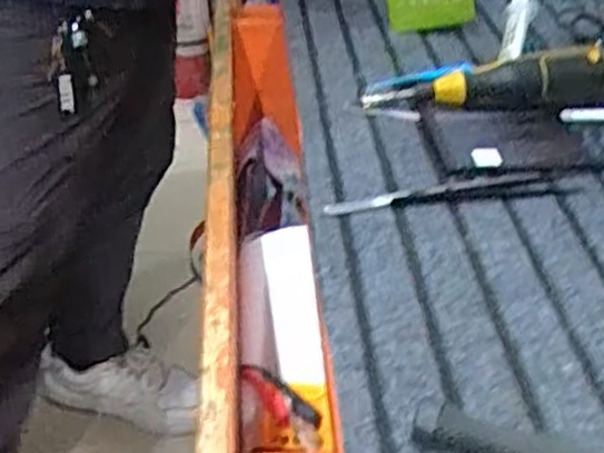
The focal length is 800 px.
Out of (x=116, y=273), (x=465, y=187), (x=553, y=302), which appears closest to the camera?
(x=553, y=302)

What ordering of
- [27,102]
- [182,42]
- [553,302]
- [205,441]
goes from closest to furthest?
[205,441] < [553,302] < [27,102] < [182,42]

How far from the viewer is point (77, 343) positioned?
124.1 centimetres

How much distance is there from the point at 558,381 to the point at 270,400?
188 mm

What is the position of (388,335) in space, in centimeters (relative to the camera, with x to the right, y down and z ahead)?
(4.5, 5.7, 42.1)

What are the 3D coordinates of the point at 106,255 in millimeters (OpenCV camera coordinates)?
(-277, 41, 1130)

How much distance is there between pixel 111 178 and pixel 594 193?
0.68m

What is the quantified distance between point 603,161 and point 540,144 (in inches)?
1.74

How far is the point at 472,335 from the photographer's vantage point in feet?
1.39

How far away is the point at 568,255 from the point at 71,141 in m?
0.57

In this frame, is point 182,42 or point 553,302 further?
point 182,42

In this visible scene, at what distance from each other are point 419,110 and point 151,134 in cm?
55.9

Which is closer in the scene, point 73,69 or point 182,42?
point 73,69

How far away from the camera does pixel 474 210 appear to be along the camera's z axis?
0.52m

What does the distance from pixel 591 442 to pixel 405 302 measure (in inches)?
4.72

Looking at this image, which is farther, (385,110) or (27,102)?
(27,102)

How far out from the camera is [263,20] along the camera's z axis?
86.5cm

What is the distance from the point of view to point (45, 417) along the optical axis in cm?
138.3

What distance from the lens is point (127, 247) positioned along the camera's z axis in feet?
3.94

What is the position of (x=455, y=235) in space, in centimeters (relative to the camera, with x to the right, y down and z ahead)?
(9.4, 0.5, 49.5)

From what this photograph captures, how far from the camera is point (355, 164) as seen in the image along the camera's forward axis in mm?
562

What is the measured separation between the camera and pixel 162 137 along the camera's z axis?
1135mm

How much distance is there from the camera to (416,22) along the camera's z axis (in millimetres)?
750
